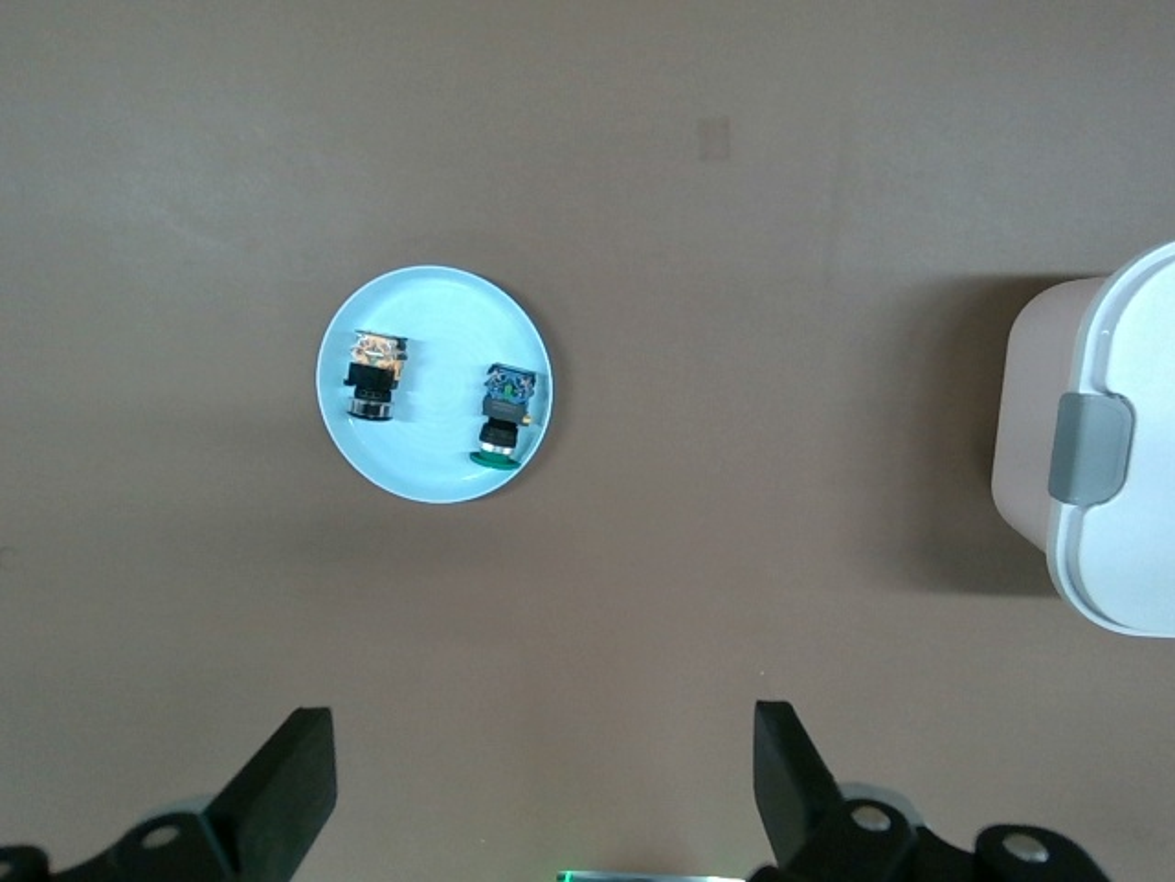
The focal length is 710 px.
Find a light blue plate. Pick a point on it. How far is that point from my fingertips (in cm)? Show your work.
Where the fingertips would meet: pixel (548, 718), depth ≈ 16.4 cm
Light blue plate: pixel (463, 326), depth ≈ 55.3 cm
Ahead = object depth − fingertip depth = 55.3 − 16.4 = 38.9 cm
Right of the fingertips ≈ -9.1 cm
Down from the fingertips ≈ -15.8 cm
Distance = √(ahead² + right² + down²) = √(38.9² + (-9.1)² + (-15.8)²) = 43.0 cm
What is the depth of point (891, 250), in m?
0.529
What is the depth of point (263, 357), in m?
0.568
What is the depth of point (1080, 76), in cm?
49.9
